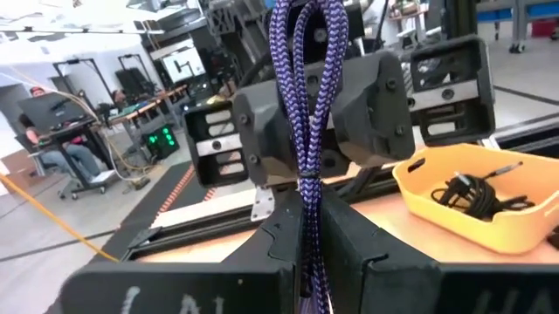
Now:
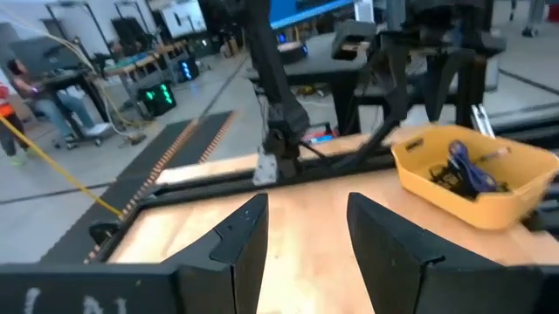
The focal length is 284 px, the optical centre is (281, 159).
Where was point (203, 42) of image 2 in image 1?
[204, 85]
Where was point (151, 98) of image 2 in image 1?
[154, 142]
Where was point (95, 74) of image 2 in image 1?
[99, 124]
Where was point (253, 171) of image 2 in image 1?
[251, 208]
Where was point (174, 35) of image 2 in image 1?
[175, 81]
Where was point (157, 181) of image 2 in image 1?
[153, 226]
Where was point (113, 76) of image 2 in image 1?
[116, 124]
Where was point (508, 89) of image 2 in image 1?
[506, 105]
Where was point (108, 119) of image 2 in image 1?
[113, 166]
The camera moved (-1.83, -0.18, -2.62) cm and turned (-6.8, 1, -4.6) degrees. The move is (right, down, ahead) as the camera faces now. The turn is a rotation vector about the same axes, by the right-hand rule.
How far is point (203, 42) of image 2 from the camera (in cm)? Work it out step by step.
Same point in image 1: (204, 85)
Lens distortion: small
Without the rotation = (204, 85) rotated by (6.8, -1, 4.6) degrees = (203, 41)
Parallax in y = 41 − 42 = -1 px, too small to triangulate
Estimated depth ≈ 593.1 cm
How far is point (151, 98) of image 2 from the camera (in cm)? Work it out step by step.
Same point in image 1: (154, 142)
Lens distortion: small
Without the rotation = (154, 142) rotated by (6.8, -1, 4.6) degrees = (149, 97)
Parallax in x = 149 − 151 = -2 px, too small to triangulate
Estimated depth ≈ 462.3 cm
